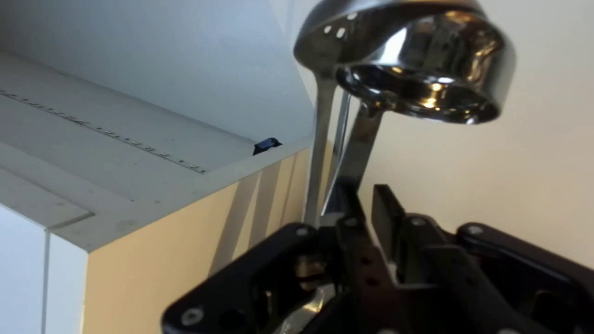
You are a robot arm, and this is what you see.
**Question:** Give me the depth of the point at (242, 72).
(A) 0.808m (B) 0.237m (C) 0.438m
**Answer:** C

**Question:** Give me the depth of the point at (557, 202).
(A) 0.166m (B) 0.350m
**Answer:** B

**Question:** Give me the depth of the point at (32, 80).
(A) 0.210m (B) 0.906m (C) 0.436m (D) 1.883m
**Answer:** C

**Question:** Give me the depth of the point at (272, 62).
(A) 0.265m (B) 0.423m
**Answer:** B

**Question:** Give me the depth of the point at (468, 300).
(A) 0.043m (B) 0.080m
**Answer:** B

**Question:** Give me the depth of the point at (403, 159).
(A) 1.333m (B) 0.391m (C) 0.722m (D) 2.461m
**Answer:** B

